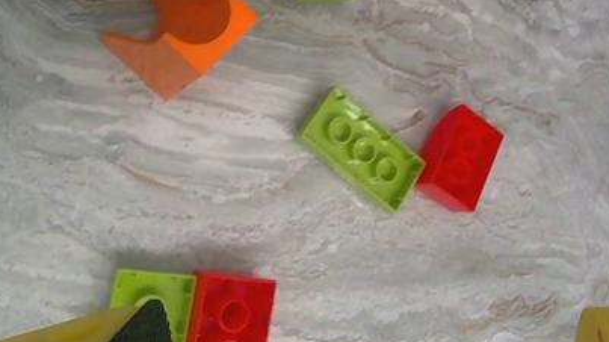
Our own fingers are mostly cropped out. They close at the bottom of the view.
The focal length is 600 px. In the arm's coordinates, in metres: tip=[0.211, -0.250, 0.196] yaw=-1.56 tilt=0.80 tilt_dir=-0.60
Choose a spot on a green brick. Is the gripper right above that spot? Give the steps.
Green brick: at (182, 295)
Spot straight below the gripper: (154, 271)
Gap right in the image ~ 0.011 m
Gap up in the image ~ -0.010 m
Image right, in the arm's axes = (cos(yaw), sin(yaw)) = (cos(-1.56), sin(-1.56)) = (0.011, -1.000)
Image up, in the arm's axes = (-sin(yaw), cos(yaw)) = (1.000, 0.011)
Move = gap right * image right + gap up * image up = 0.011 * (0.011, -1.000) + (-0.010) * (1.000, 0.011) = (-0.010, -0.011) m
Target = tip + move = (0.211, -0.250) + (-0.010, -0.011) = (0.201, -0.261) m
Length of the move = sqrt((-0.010)**2 + (-0.011)**2) = 0.015 m
Lined up (within 0.02 m)? 0.015 < 0.02, so yes
